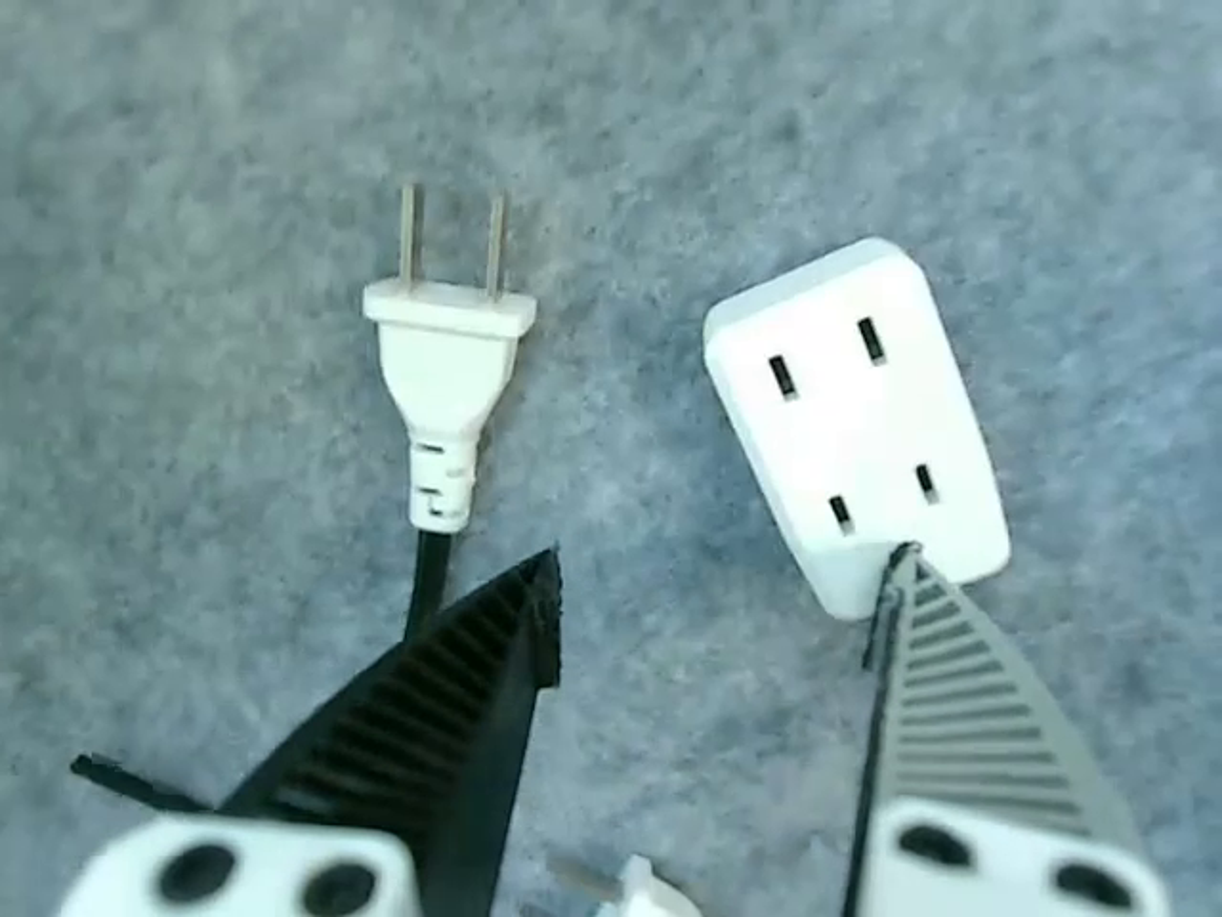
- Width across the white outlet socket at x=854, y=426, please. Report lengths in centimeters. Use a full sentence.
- The true width of the white outlet socket at x=854, y=426 is 3.2 cm.
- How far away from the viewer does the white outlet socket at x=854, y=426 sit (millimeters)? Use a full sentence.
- The estimated depth of the white outlet socket at x=854, y=426 from the camera is 125 mm.
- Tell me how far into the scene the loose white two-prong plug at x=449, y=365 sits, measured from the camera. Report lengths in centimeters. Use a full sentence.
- The camera sees the loose white two-prong plug at x=449, y=365 at a depth of 12.3 cm.
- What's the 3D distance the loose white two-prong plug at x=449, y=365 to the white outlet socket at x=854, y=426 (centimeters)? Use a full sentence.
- Between the loose white two-prong plug at x=449, y=365 and the white outlet socket at x=854, y=426, the distance is 5.9 cm.
